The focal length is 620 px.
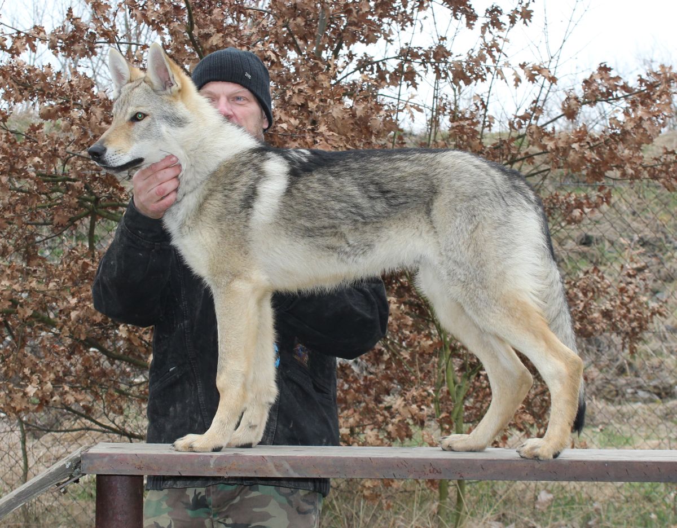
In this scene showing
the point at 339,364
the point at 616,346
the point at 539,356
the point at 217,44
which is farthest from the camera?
the point at 616,346

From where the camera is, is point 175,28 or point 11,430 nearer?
point 175,28

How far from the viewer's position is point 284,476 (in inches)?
105

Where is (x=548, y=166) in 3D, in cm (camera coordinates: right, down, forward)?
(253, -118, 747)

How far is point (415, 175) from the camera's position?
3369 mm

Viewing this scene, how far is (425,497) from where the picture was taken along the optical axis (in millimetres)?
6336

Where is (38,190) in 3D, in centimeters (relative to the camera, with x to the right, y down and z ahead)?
(-253, -62, 522)

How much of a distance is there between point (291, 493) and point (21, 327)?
11.4 feet

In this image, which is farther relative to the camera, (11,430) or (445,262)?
(11,430)

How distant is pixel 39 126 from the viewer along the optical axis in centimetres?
507

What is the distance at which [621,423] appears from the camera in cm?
814

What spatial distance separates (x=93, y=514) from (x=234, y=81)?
16.5ft

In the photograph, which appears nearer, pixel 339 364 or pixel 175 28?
pixel 175 28

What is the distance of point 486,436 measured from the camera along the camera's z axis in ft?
10.6

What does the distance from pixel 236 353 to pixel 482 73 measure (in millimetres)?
3574

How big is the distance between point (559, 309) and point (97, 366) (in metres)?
4.27

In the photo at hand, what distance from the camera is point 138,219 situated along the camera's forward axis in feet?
10.7

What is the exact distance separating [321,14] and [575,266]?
4.30m

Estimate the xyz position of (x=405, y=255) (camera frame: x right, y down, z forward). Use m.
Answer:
(0.36, -0.05, 3.33)

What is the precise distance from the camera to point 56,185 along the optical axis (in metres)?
5.54

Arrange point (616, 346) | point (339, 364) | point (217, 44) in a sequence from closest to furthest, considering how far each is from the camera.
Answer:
point (217, 44)
point (339, 364)
point (616, 346)

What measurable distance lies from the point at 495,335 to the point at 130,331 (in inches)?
127

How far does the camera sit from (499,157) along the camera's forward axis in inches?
222
